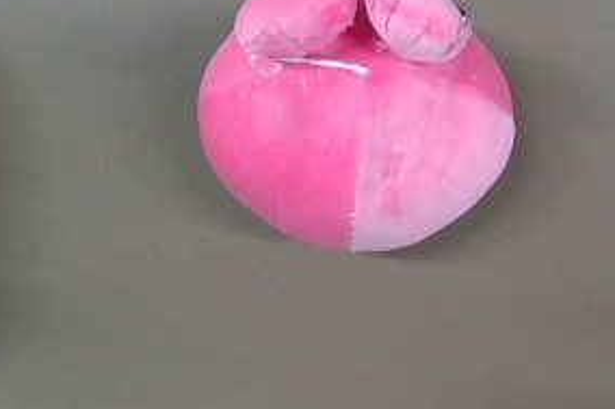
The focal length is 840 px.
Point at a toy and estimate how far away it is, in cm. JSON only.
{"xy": [354, 102], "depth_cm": 43.8}
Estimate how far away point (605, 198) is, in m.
0.592
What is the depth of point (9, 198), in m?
0.590
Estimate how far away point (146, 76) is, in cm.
57.2
